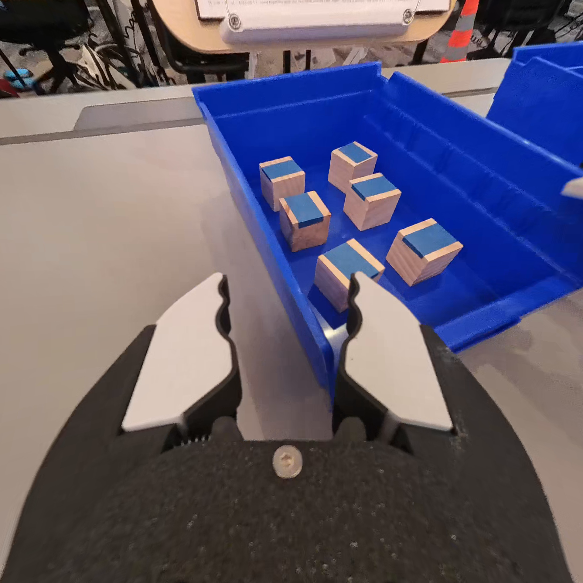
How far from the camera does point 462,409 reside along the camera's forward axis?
62 mm

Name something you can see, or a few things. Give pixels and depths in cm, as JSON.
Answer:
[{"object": "bin", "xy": [473, 195], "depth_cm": 22.1}, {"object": "table", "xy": [110, 236], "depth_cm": 26.8}]

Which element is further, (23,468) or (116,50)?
(116,50)

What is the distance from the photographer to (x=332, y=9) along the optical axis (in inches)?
10.36

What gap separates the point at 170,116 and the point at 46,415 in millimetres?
464

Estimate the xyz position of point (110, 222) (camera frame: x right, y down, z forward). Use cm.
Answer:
(-20.7, -7.9, 28.0)

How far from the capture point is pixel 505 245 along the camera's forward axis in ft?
0.68

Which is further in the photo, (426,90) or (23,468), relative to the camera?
(426,90)

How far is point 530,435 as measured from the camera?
0.17 metres

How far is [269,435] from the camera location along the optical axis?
167 millimetres

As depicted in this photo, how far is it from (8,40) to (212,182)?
2.79 meters

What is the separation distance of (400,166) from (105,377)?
1.060 ft

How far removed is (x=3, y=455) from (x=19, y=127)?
51.3cm

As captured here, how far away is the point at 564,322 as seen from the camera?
0.703ft

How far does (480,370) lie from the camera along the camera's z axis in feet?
0.63

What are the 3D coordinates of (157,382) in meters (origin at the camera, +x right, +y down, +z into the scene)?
(-0.038, 0.026, 0.069)

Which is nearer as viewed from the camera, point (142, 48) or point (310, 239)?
point (310, 239)

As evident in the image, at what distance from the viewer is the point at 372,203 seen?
24.0 centimetres
